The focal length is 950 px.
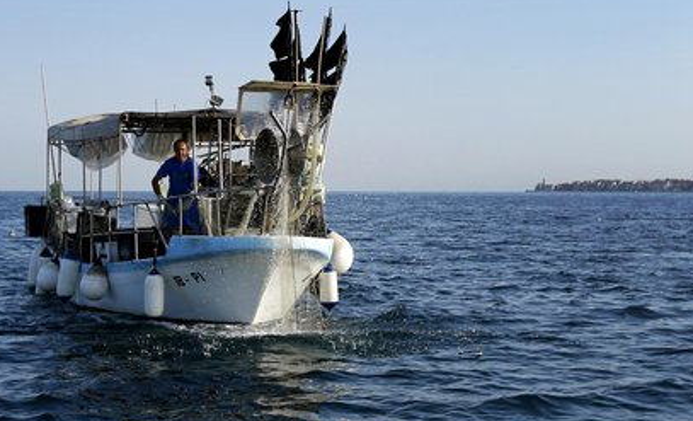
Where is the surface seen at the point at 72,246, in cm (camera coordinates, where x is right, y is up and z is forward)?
(-627, -82, 2180)

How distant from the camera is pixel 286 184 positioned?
16209 mm

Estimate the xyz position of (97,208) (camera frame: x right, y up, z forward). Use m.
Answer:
(-5.32, 0.04, 20.37)

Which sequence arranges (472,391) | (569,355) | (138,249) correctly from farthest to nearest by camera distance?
(138,249), (569,355), (472,391)

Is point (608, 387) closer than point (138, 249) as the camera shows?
Yes

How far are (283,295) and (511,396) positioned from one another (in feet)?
18.3

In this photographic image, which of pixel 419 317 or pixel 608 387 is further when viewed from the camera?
pixel 419 317

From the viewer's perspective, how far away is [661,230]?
61842 mm

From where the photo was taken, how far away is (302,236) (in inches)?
681

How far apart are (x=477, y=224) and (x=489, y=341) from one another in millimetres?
59547

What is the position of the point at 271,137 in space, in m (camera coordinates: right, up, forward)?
(-1.29, 1.26, 16.32)

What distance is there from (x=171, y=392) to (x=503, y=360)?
541cm

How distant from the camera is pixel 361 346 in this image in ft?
53.7

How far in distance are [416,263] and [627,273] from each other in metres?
7.93

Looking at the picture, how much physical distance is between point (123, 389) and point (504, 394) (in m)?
5.25

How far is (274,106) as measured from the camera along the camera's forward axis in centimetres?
1616

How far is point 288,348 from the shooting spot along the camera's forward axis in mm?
15918

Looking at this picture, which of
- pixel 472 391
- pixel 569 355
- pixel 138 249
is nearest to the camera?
pixel 472 391

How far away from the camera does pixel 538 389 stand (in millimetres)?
13083

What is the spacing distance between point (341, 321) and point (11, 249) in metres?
28.1

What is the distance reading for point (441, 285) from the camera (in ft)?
87.6

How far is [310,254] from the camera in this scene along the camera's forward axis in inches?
650

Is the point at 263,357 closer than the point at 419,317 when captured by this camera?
Yes
